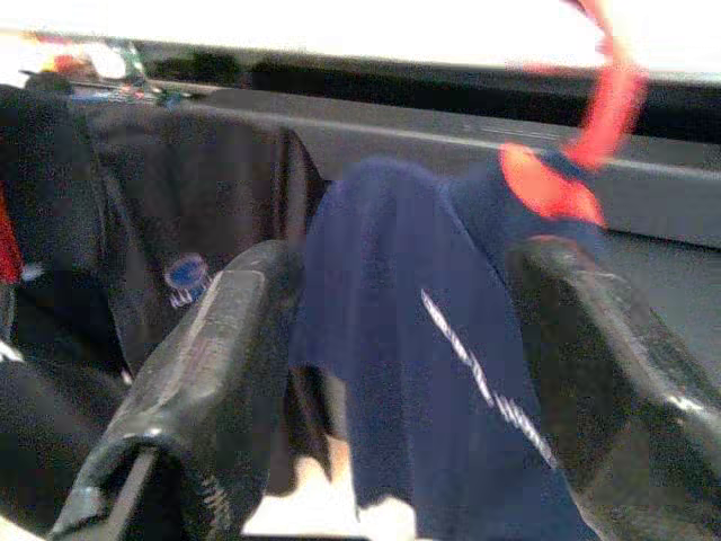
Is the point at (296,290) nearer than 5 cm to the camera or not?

no

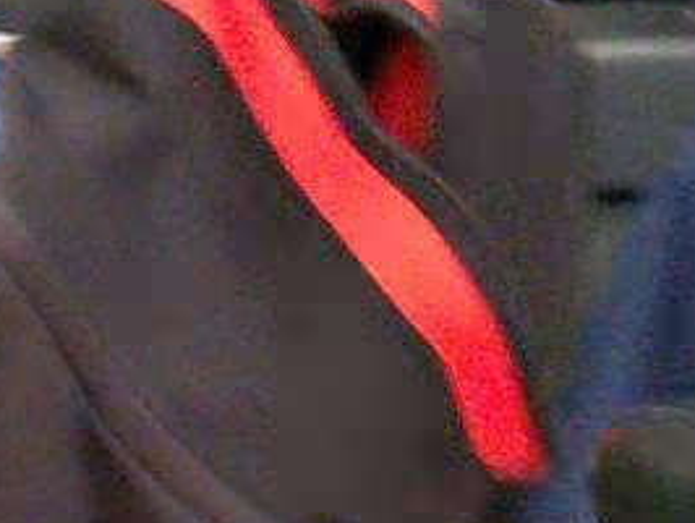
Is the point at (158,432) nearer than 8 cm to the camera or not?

no

